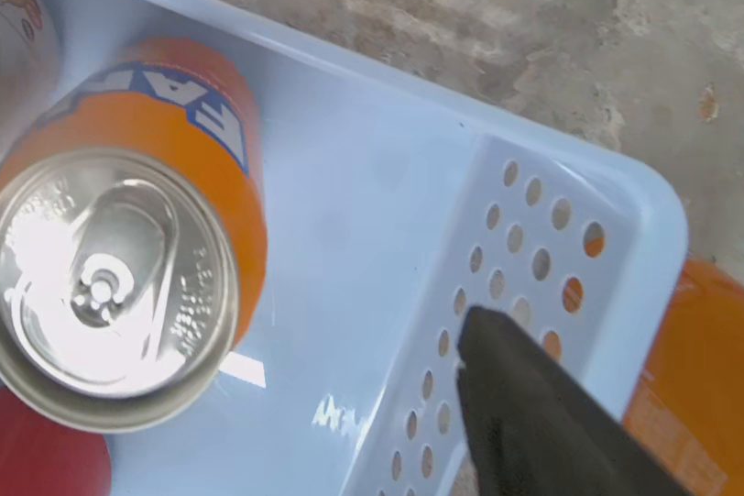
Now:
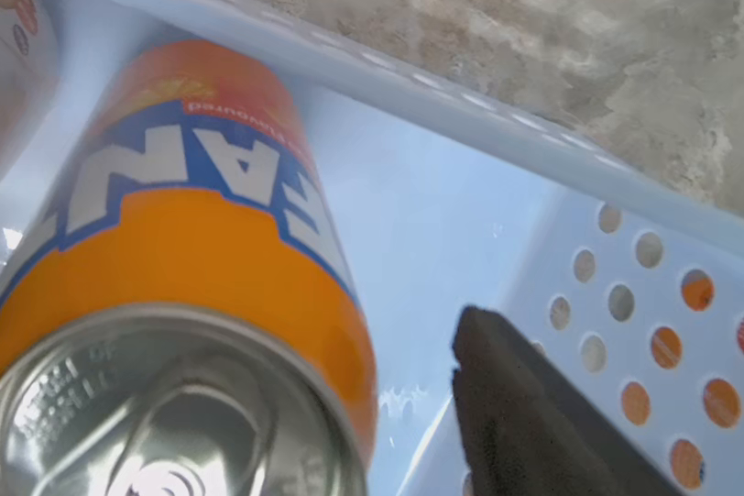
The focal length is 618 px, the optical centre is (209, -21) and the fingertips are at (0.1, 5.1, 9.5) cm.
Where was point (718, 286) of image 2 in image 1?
[572, 206]
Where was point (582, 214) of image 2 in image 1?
[493, 176]
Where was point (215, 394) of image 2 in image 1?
[139, 210]
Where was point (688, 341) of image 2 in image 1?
[554, 255]
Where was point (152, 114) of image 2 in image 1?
[116, 68]
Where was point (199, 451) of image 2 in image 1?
[129, 248]
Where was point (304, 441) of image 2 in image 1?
[198, 245]
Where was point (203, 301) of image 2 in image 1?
[130, 146]
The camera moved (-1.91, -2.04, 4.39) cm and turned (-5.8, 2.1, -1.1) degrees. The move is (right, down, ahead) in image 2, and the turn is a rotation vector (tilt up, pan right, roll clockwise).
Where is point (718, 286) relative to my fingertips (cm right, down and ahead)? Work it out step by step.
In image 1: (572, 206)
Lens distortion: small
Corrected for the turn = (572, 206) rotated by (5.8, -2.1, 1.1) degrees = (528, 140)
Parallax in x = 528 - 718 = -190 px
Pixels from centre = 528 - 209 = 319 px
Depth = (focal length * move right - pixels from centre * move ahead) / parallax = (618 * (-1.91) - 319 * 4.39) / (-190) = (-1180.38 - 1400.41) / (-190) = -2580.79 / (-190) = 13.6 cm
Right of the camera: about 11.3 cm
Down from the camera: about 6.3 cm
From the fingertips = (right, down, depth) - fingertips = (11.3, 6.3, 13.6) - (0.1, 5.1, 9.5) = (11.2, 1.2, 4.1) cm
If I closed now, would that point be between the fingertips? no
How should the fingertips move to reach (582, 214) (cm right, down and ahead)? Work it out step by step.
In image 1: (493, 176)
Lens distortion: small
Corrected for the turn = (493, 176) rotated by (5.8, -2.1, 1.1) degrees = (456, 111)
Parallax in x = 456 - 582 = -126 px
Pixels from centre = 456 - 209 = 247 px
Depth = (focal length * move right - pixels from centre * move ahead) / parallax = (618 * (-1.91) - 247 * 4.39) / (-126) = (-1180.38 - 1084.33) / (-126) = -2264.71 / (-126) = 18.0 cm
Right of the camera: about 10.9 cm
Down from the camera: about 6.3 cm
From the fingertips = (right, down, depth) - fingertips = (10.9, 6.3, 18.0) - (0.1, 5.1, 9.5) = (10.8, 1.2, 8.5) cm
If I closed now, would that point be between the fingertips? no
